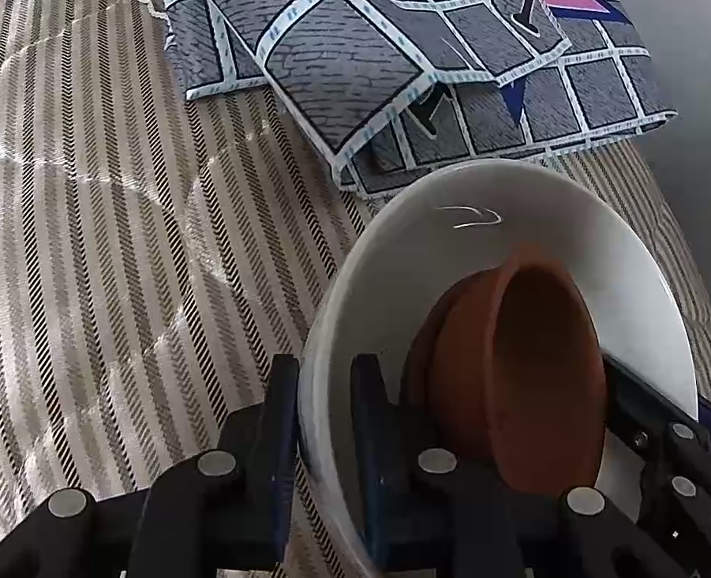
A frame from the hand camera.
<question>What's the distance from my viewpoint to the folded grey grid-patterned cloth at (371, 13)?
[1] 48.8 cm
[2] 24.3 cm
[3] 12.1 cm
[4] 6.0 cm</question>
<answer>[3] 12.1 cm</answer>
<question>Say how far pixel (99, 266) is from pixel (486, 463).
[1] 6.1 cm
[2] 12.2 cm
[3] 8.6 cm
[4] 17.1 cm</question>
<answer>[2] 12.2 cm</answer>
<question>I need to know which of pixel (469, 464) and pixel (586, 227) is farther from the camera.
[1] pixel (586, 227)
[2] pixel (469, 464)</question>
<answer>[1] pixel (586, 227)</answer>
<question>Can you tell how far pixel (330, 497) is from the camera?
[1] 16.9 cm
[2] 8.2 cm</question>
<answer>[2] 8.2 cm</answer>
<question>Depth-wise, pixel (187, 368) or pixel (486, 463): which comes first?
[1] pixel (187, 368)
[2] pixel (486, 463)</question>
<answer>[2] pixel (486, 463)</answer>
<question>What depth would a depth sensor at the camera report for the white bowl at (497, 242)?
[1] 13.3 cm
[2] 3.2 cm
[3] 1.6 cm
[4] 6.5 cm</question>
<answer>[1] 13.3 cm</answer>
